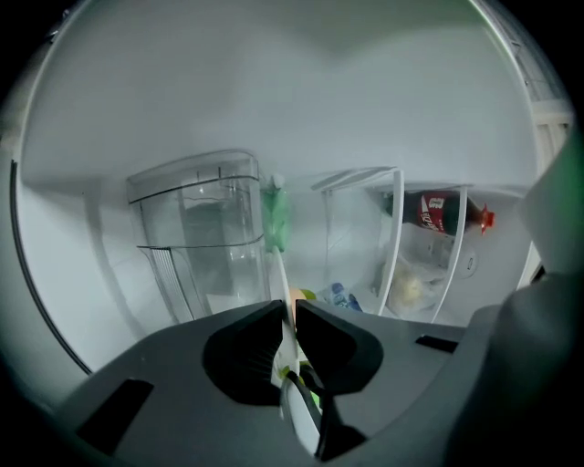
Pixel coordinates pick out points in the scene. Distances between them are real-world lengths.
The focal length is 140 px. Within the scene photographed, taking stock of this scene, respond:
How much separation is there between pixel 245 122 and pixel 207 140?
0.091 ft

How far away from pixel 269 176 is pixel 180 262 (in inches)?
5.89

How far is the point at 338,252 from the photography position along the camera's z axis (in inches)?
17.96

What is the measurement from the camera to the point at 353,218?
432mm

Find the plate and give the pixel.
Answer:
[277, 274]

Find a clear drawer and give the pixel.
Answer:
(197, 228)

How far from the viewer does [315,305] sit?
0.311 ft

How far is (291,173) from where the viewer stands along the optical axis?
181 mm

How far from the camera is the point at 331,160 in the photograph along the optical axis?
0.13 m

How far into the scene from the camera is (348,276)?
47.9 centimetres

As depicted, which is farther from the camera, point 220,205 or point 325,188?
point 325,188

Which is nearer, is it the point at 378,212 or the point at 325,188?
the point at 325,188

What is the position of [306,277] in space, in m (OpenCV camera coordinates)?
(0.056, 0.165, 0.465)

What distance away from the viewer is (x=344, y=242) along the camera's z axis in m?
0.45

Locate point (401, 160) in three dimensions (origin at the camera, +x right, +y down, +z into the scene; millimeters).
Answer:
(115, -72, 110)

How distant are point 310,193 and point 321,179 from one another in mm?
176

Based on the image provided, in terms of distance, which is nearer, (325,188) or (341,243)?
(325,188)

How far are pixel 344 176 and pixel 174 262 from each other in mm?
250

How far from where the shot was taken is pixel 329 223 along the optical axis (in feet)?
1.42
